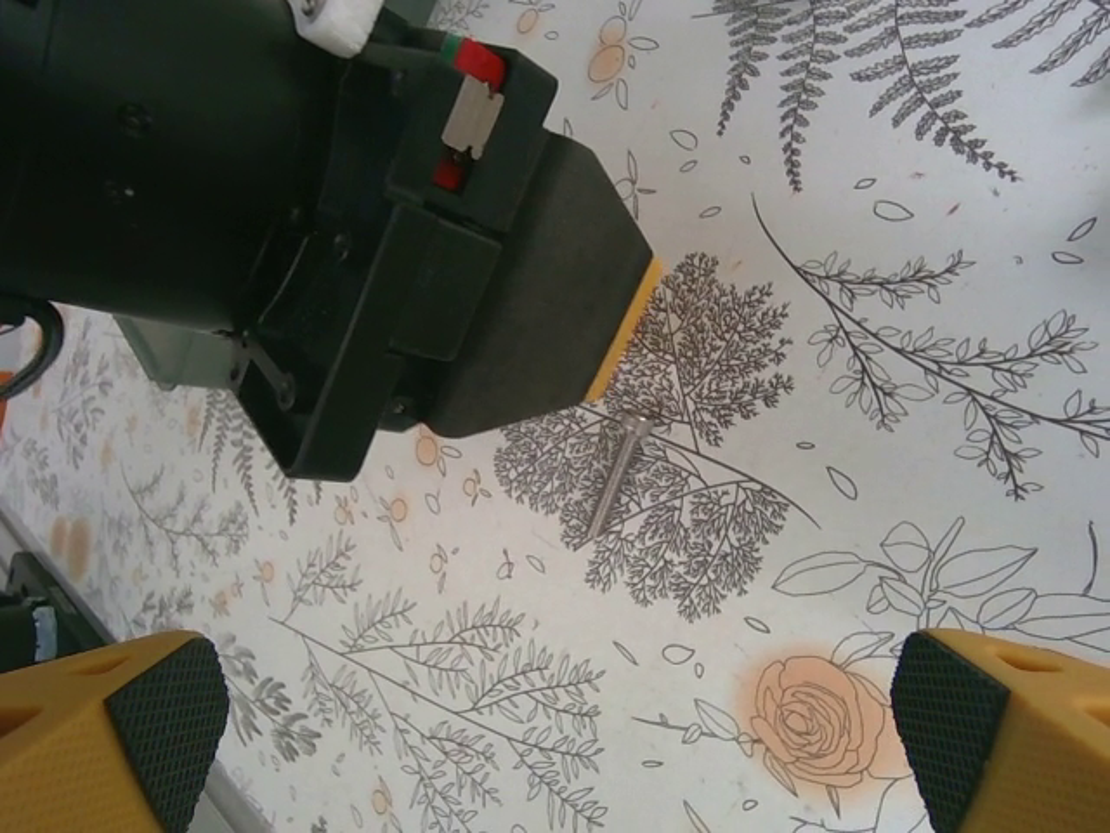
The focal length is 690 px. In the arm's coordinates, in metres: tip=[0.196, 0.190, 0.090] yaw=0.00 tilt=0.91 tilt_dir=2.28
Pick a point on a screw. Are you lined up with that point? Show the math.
Screw: at (637, 426)
Spot straight below the gripper: (781, 615)
Gap right in the picture ≈ -0.032 m
Gap up in the picture ≈ 0.045 m
Picture right, in the arm's axes = (cos(yaw), sin(yaw)) = (cos(0.00), sin(0.00)) = (1.000, 0.000)
Picture up, in the arm's axes = (-sin(yaw), cos(yaw)) = (0.000, 1.000)
Move = gap right · picture right + gap up · picture up = -0.032 · (1.000, 0.000) + 0.045 · (0.000, 1.000) = (-0.032, 0.045) m
Goal = tip + move = (0.196, 0.190) + (-0.032, 0.045) = (0.164, 0.235) m
Distance to move = √((-0.032)² + 0.045²) = 0.055 m
Lined up (within 0.02 m)? 0.055 ≥ 0.02, so no
